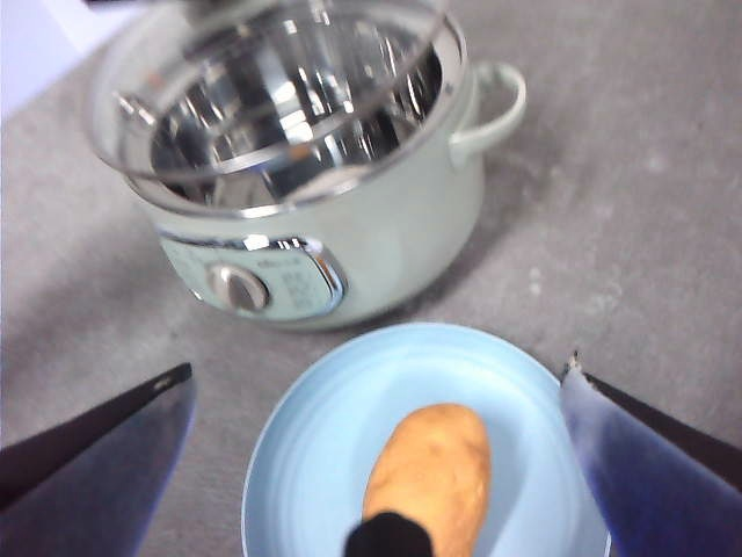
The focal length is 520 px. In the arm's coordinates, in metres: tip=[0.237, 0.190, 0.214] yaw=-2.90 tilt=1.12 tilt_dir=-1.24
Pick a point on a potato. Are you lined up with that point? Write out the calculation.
Potato: at (431, 472)
Going straight down, the gripper lands at: (432, 544)
Error right in the image ≈ 0.002 m
Error up in the image ≈ 0.030 m
Image right, in the arm's axes = (cos(yaw), sin(yaw)) = (cos(-2.90), sin(-2.90)) = (-0.971, -0.239)
Image up, in the arm's axes = (-sin(yaw), cos(yaw)) = (0.239, -0.971)
Move = error right · image right + error up · image up = 0.002 · (-0.971, -0.239) + 0.030 · (0.239, -0.971) = (0.005, -0.030) m
Target = tip + move = (0.237, 0.190) + (0.005, -0.030) = (0.242, 0.160) m
Length of the move = √(0.005² + (-0.030)²) = 0.030 m
Lined up (within 0.02 m)? 0.030 ≥ 0.02, so no
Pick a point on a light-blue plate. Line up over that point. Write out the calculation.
Light-blue plate: at (326, 434)
Going straight down, the gripper lands at: (432, 544)
Error right in the image ≈ -0.068 m
Error up in the image ≈ 0.081 m
Image right, in the arm's axes = (cos(yaw), sin(yaw)) = (cos(-2.90), sin(-2.90)) = (-0.971, -0.239)
Image up, in the arm's axes = (-sin(yaw), cos(yaw)) = (0.239, -0.971)
Move = error right · image right + error up · image up = -0.068 · (-0.971, -0.239) + 0.081 · (0.239, -0.971) = (0.085, -0.062) m
Target = tip + move = (0.237, 0.190) + (0.085, -0.062) = (0.322, 0.128) m
Length of the move = √(0.085² + (-0.062)²) = 0.105 m
Lined up before the move (within 0.02 m)? 0.105 ≥ 0.02, so no
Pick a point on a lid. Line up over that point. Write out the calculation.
Lid: at (187, 37)
Going straight down, the gripper lands at: (432, 544)
Error right in the image ≈ -0.151 m
Error up in the image ≈ 0.323 m
Image right, in the arm's axes = (cos(yaw), sin(yaw)) = (cos(-2.90), sin(-2.90)) = (-0.971, -0.239)
Image up, in the arm's axes = (-sin(yaw), cos(yaw)) = (0.239, -0.971)
Move = error right · image right + error up · image up = -0.151 · (-0.971, -0.239) + 0.323 · (0.239, -0.971) = (0.224, -0.278) m
Target = tip + move = (0.237, 0.190) + (0.224, -0.278) = (0.461, -0.088) m
Length of the move = √(0.224² + (-0.278)²) = 0.357 m
Lined up before the move (within 0.02 m)? 0.357 ≥ 0.02, so no
